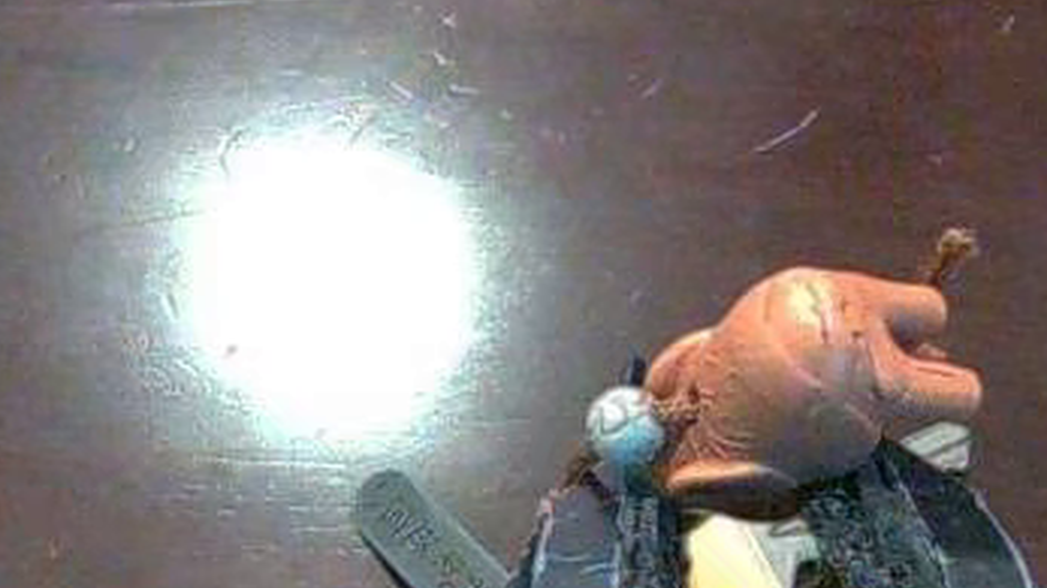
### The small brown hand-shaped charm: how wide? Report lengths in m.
About 0.015m

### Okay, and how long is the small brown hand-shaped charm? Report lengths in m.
About 0.024m

